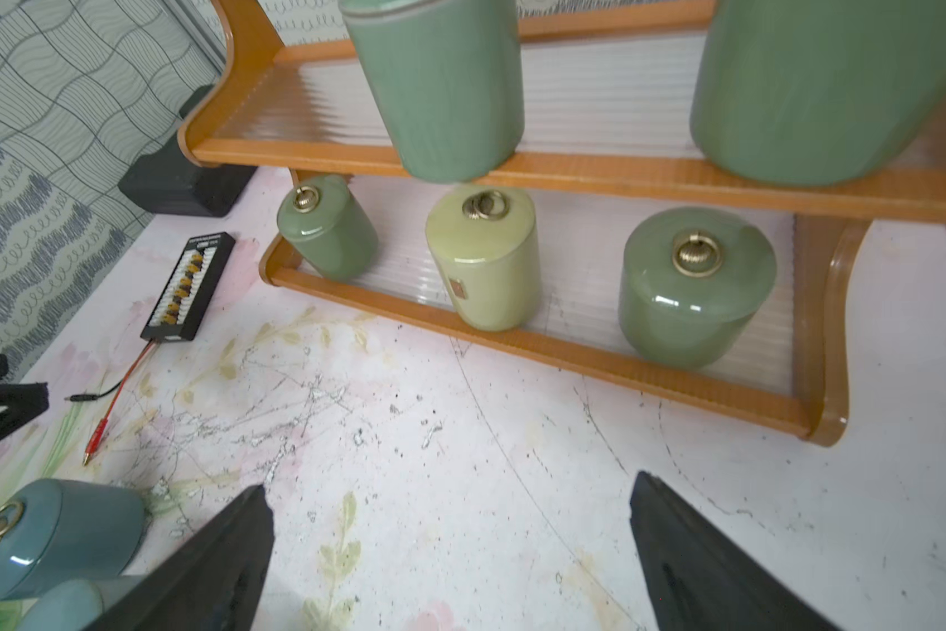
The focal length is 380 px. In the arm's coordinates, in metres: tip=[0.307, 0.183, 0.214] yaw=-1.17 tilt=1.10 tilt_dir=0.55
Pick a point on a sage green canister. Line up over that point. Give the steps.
Sage green canister: at (429, 15)
Where the gripper would land: (531, 549)
Error right in the picture: about 0.003 m
Error up in the picture: about 0.155 m
Picture right, in the arm's axes = (cos(yaw), sin(yaw)) = (cos(-1.17), sin(-1.17)) = (0.390, -0.921)
Picture up, in the arm's axes = (-sin(yaw), cos(yaw)) = (0.921, 0.390)
Move = error right * picture right + error up * picture up = 0.003 * (0.390, -0.921) + 0.155 * (0.921, 0.390) = (0.144, 0.058) m
Target = tip + move = (0.307, 0.183) + (0.144, 0.058) = (0.451, 0.241) m
Length of the move = sqrt(0.144^2 + 0.058^2) = 0.155 m
Already lined up (within 0.02 m)? 0.155 >= 0.02, so no
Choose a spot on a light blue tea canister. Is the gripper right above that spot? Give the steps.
Light blue tea canister: at (64, 531)
Where the gripper would land: (531, 549)
Error right in the picture: about -0.350 m
Error up in the picture: about 0.008 m
Picture right, in the arm's axes = (cos(yaw), sin(yaw)) = (cos(-1.17), sin(-1.17)) = (0.390, -0.921)
Picture up, in the arm's axes = (-sin(yaw), cos(yaw)) = (0.921, 0.390)
Move = error right * picture right + error up * picture up = -0.350 * (0.390, -0.921) + 0.008 * (0.921, 0.390) = (-0.129, 0.325) m
Target = tip + move = (0.307, 0.183) + (-0.129, 0.325) = (0.178, 0.508) m
Length of the move = sqrt((-0.129)^2 + 0.325^2) = 0.350 m
Lined up (within 0.02 m)? 0.350 >= 0.02, so no
